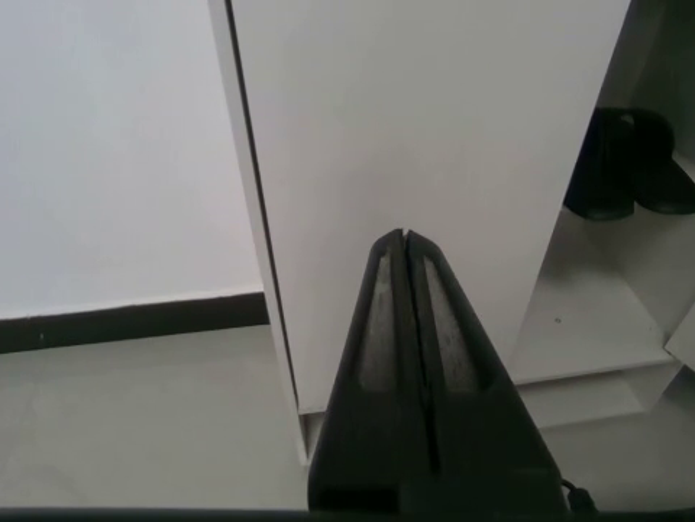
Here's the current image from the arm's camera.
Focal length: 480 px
Query: Distance from the surface at x=26, y=237 to the surface at x=73, y=160?
Result: 6.5 inches
Query: I need to know if the surface at x=73, y=160 is closer than 50 inches to the camera.
Result: Yes
Query: Measure the straight-line distance from the surface at x=99, y=274 to the surface at x=490, y=287.
Result: 25.3 inches
Query: Which of the surface at x=490, y=287 and the surface at x=26, y=237 is the camera farther from?
Result: The surface at x=26, y=237
Query: From this vantage point, how far off is the surface at x=592, y=466?
Result: 27.4 inches
Query: depth of the surface at x=99, y=274
Result: 31.2 inches
